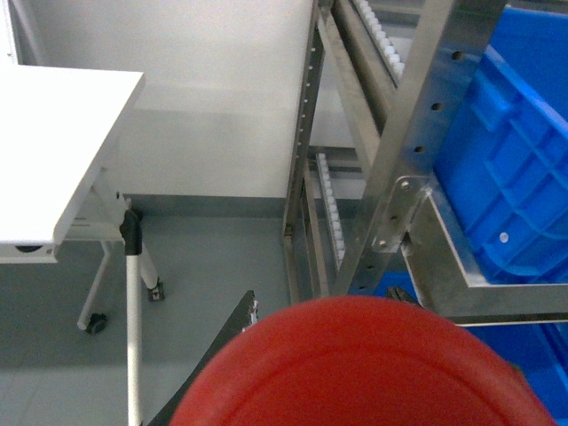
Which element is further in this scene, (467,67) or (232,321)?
(467,67)

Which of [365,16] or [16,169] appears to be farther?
[365,16]

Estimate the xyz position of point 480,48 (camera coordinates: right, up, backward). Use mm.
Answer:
(171, 160, -325)

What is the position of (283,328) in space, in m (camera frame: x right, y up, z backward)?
(-0.002, -0.021, -0.072)

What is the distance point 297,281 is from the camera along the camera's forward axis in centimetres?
116.3

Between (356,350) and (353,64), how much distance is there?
0.701m

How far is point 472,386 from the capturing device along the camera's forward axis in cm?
6.3

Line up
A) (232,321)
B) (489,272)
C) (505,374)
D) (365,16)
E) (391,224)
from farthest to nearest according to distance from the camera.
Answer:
(365,16) > (391,224) > (489,272) > (232,321) > (505,374)

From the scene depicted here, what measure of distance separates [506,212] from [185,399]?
356mm

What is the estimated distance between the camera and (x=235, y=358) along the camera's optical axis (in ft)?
0.223

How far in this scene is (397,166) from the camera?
407 millimetres

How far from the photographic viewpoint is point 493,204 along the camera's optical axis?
356 mm

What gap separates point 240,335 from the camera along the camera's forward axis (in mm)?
76

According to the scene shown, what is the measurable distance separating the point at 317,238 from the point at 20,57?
779 mm

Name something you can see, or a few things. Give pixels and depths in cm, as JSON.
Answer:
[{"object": "blue box", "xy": [506, 160], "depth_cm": 34.2}, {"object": "red button", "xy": [355, 374], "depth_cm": 6.2}]

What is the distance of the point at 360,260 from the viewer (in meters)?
0.515

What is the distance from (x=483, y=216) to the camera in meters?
0.371

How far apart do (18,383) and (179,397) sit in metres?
1.165
